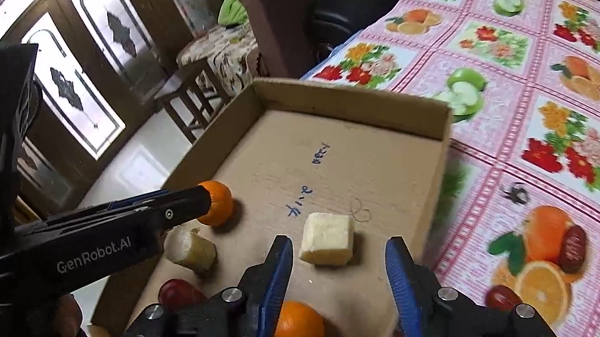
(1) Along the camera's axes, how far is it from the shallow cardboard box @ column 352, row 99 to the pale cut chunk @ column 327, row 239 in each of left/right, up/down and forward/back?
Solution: 0.7 inches to the left / 4.0 inches down / 2.8 inches back.
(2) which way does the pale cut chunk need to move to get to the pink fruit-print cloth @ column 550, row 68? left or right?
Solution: Right.
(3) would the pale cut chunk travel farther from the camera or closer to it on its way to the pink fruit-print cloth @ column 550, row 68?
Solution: Farther.
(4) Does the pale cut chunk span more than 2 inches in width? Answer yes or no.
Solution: No.
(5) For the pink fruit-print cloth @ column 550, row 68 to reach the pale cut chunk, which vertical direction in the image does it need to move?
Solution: Down.
